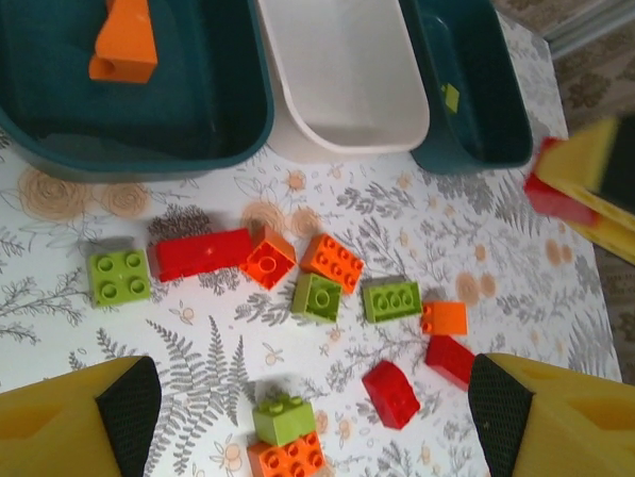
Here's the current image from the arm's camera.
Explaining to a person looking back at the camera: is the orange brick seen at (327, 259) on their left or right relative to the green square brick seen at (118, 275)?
left
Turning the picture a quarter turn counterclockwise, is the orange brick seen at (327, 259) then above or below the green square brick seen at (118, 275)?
above
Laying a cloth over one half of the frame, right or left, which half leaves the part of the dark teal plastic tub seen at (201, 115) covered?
left
